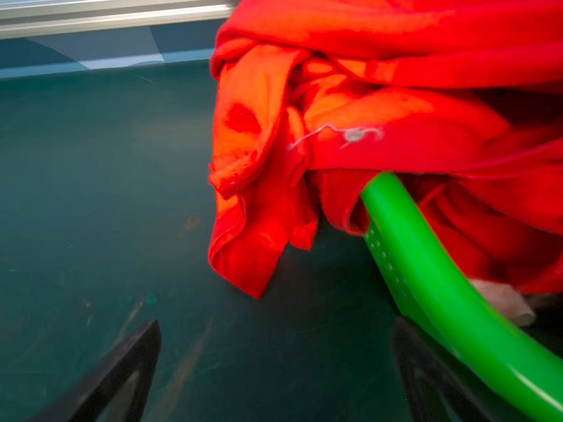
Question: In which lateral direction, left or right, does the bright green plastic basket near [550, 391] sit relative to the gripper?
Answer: right

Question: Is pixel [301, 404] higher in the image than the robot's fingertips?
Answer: no

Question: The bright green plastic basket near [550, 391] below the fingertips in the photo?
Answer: yes

